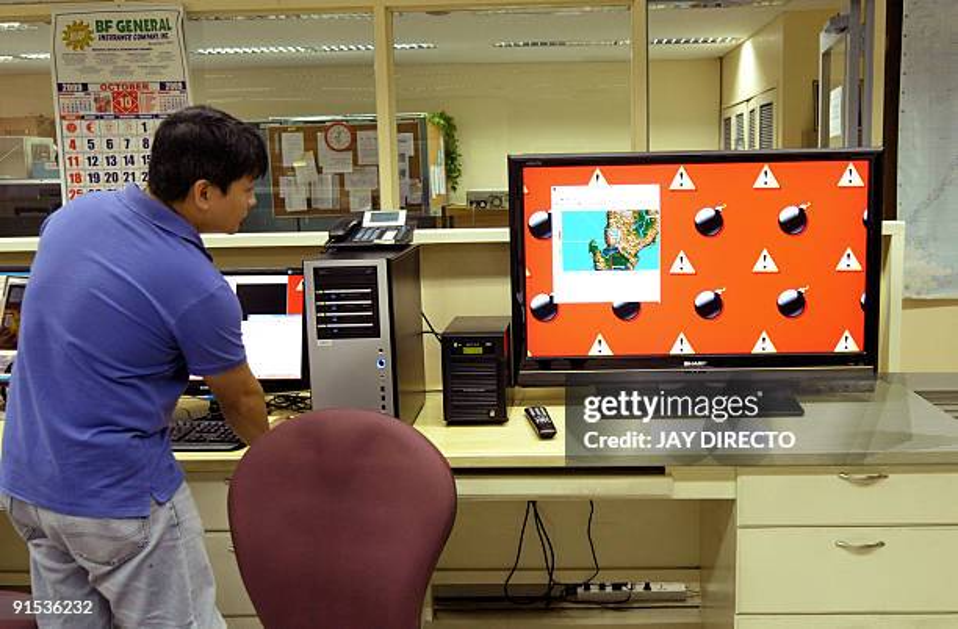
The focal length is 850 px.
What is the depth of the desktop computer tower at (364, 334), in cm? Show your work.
Edges: (398, 248), (407, 422)
True size across the line of sight ~ 34.5 cm
Size in the image = sqrt((407 - 398)**2 + (422 - 248)**2) = 174 px
Distance = focal length * true size / size in the image = 850 * 34.5 / 174 = 168.5 cm
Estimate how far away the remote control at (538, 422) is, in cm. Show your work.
Edges: (533, 406), (550, 439)
True size across the line of sight ~ 7.9 cm
Size in the image = sqrt((550 - 533)**2 + (439 - 406)**2) = 37 px
Distance = focal length * true size / size in the image = 850 * 7.9 / 37 = 181.5 cm
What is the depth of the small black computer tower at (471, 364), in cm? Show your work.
Edges: (474, 315), (476, 425)
True size across the line of sight ~ 23.3 cm
Size in the image = sqrt((476 - 474)**2 + (425 - 315)**2) = 110 px
Distance = focal length * true size / size in the image = 850 * 23.3 / 110 = 180.0 cm
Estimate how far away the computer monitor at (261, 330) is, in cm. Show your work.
Edges: (264, 268), (273, 392)
True size across the line of sight ~ 28.9 cm
Size in the image = sqrt((273 - 264)**2 + (392 - 268)**2) = 124 px
Distance = focal length * true size / size in the image = 850 * 28.9 / 124 = 198.1 cm
